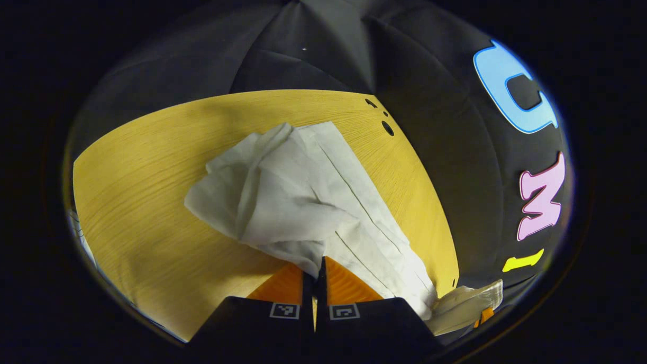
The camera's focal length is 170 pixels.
distance camera to the trousers near column 318, row 198 ... 18 centimetres.
estimated depth of the point at column 229, row 245 ... 11 centimetres.
the trousers near column 318, row 198 to the point at column 180, row 207 straight line ... 13 centimetres.
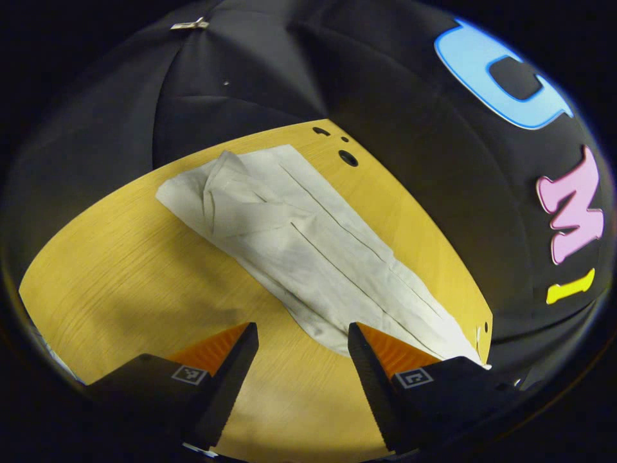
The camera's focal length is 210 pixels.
distance camera to the white trousers near column 309, row 250 ... 25 centimetres.
estimated depth of the point at column 360, row 156 ... 49 centimetres.
the point at column 360, row 331 to the white trousers near column 309, row 250 straight line ... 14 centimetres.
